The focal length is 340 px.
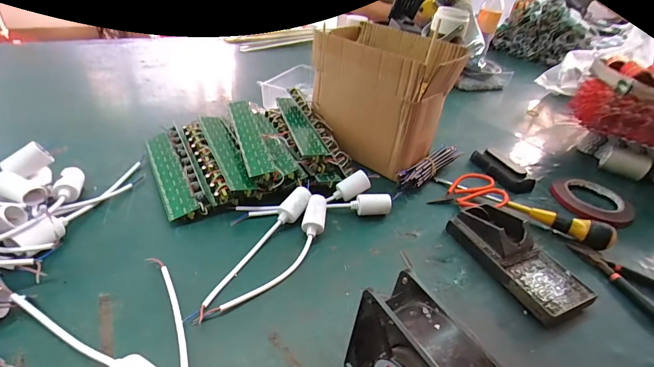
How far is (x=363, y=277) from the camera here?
389 millimetres

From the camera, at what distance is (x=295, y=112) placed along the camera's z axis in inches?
22.98

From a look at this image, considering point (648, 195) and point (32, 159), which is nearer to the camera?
point (32, 159)

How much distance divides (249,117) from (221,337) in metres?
0.34

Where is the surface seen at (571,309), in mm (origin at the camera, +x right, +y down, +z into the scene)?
(268, 138, 374)

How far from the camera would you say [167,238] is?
16.05 inches

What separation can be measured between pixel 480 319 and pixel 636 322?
0.18 meters

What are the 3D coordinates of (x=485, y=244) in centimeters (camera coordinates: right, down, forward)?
(19.5, 7.5, 42.3)

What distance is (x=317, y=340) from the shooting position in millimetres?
325

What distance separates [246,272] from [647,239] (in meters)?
0.61

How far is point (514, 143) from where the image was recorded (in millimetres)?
724

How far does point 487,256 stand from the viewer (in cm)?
41.3

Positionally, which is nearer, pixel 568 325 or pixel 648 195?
pixel 568 325

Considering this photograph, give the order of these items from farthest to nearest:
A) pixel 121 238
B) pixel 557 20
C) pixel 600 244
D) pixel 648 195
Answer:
pixel 557 20
pixel 648 195
pixel 600 244
pixel 121 238

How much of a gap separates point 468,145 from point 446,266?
30.4 cm

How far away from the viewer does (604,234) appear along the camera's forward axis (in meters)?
0.44

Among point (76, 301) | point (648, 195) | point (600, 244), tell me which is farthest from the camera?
point (648, 195)

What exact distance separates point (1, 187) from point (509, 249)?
0.59 m

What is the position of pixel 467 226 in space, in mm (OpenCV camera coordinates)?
(183, 56, 446)

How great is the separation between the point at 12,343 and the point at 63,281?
0.217 ft

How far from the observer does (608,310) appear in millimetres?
383

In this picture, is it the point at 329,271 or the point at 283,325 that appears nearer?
the point at 283,325

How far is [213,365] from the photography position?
11.73 inches
